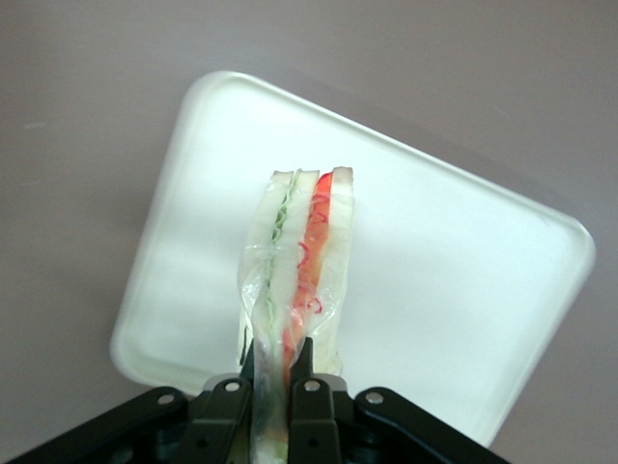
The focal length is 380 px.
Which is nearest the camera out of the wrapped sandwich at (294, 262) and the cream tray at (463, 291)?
The wrapped sandwich sits closer.
